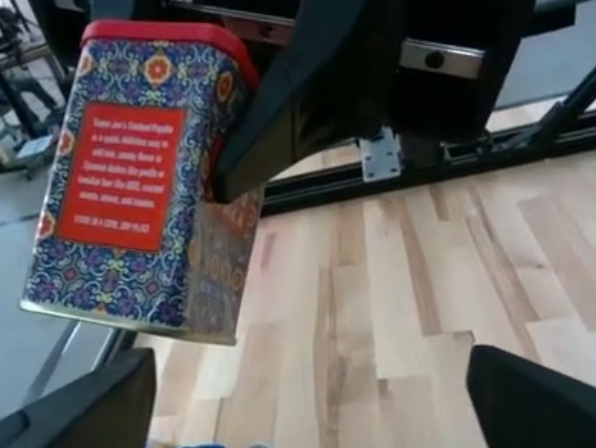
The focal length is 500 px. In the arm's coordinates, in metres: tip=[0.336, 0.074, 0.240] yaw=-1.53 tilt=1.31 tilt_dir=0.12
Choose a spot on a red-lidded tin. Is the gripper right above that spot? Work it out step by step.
Red-lidded tin: pixel (144, 184)
Spot straight below the gripper: below the image
Error right in the image: about -0.031 m
Error up in the image: about 0.034 m
Image right, in the arm's axes = (cos(yaw), sin(yaw)) = (cos(-1.53), sin(-1.53)) = (0.041, -0.999)
Image up, in the arm's axes = (-sin(yaw), cos(yaw)) = (0.999, 0.041)
Move = error right * image right + error up * image up = -0.031 * (0.041, -0.999) + 0.034 * (0.999, 0.041) = (0.033, 0.032) m
Goal = tip + move = (0.336, 0.074) + (0.033, 0.032) = (0.369, 0.106) m
Distance to move = sqrt(0.033^2 + 0.032^2) = 0.046 m
Lined up (within 0.02 m)? 0.046 >= 0.02, so no
